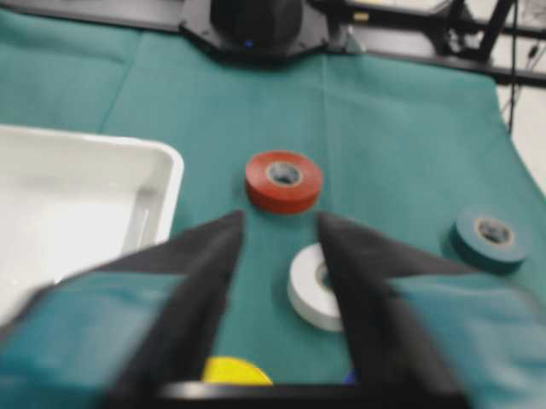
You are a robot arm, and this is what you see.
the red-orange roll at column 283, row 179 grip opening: 71 mm
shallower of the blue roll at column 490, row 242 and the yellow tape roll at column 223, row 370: the yellow tape roll
